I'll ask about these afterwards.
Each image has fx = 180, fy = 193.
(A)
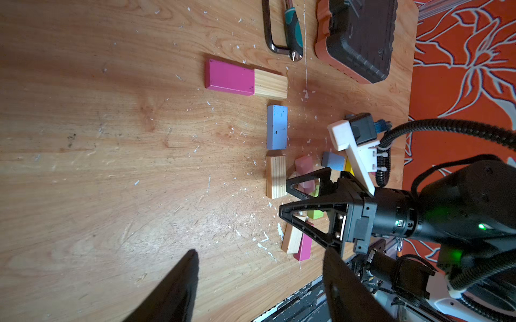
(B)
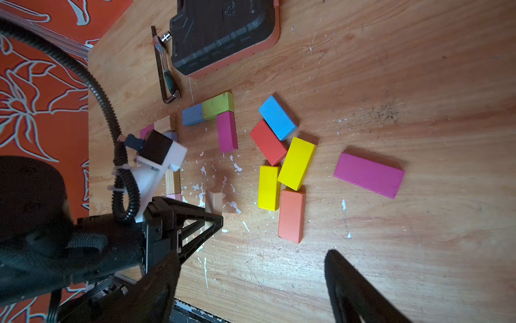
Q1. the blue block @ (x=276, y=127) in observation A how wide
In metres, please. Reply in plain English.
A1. A grasp on the blue block @ (x=276, y=127) in observation A requires a jaw opening of about 0.031 meters.

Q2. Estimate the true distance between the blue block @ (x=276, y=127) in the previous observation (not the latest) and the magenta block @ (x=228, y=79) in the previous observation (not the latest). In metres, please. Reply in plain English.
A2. In the real scene, the blue block @ (x=276, y=127) in the previous observation (not the latest) and the magenta block @ (x=228, y=79) in the previous observation (not the latest) are separated by 0.091 meters, point to point.

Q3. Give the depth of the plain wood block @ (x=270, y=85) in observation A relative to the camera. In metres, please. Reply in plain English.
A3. The plain wood block @ (x=270, y=85) in observation A appears at a camera distance of 0.249 meters.

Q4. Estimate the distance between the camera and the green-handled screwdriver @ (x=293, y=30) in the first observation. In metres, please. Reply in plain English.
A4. Seen from the camera, the green-handled screwdriver @ (x=293, y=30) in the first observation lies at a depth of 0.260 meters.

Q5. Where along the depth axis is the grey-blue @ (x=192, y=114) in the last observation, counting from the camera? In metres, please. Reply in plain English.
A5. Along the camera's viewing axis, the grey-blue @ (x=192, y=114) in the last observation is 0.347 meters out.

